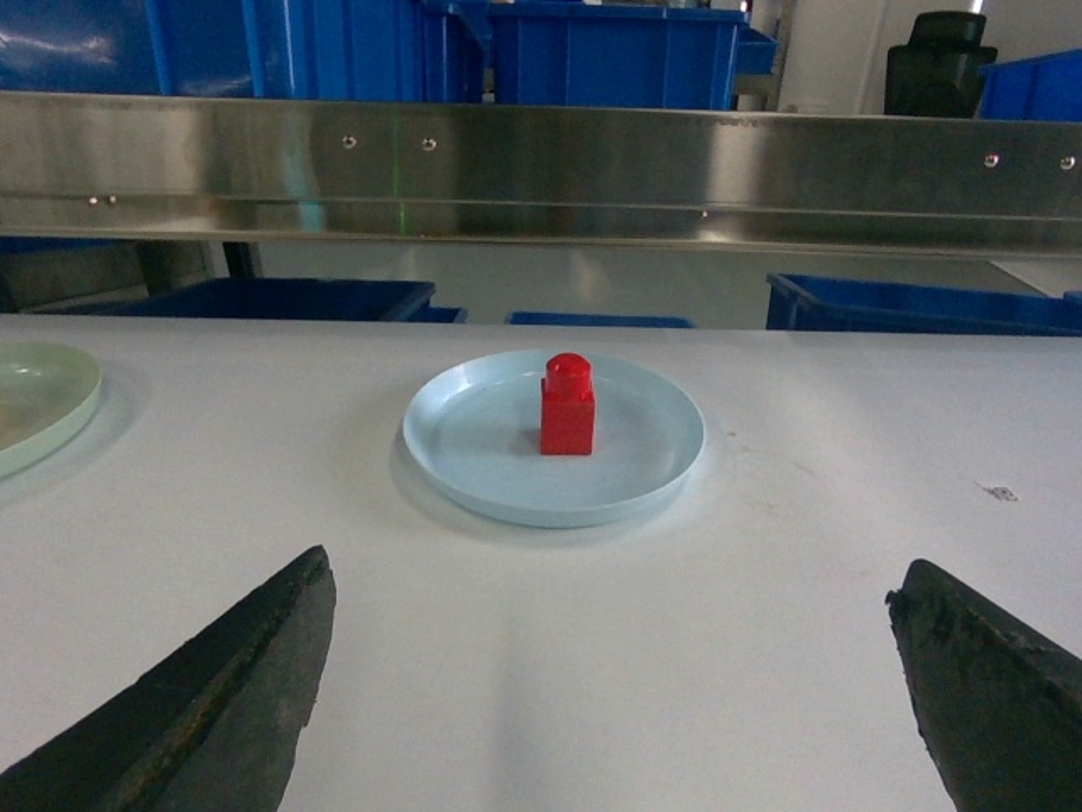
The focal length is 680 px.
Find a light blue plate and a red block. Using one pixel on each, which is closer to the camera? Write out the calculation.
Light blue plate: pixel (470, 427), depth ≈ 42.8 cm
Red block: pixel (568, 410), depth ≈ 38.7 cm
Depths: 38.7 < 42.8
Answer: red block
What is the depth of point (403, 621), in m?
0.30
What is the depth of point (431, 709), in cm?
26.4
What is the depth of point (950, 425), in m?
0.46
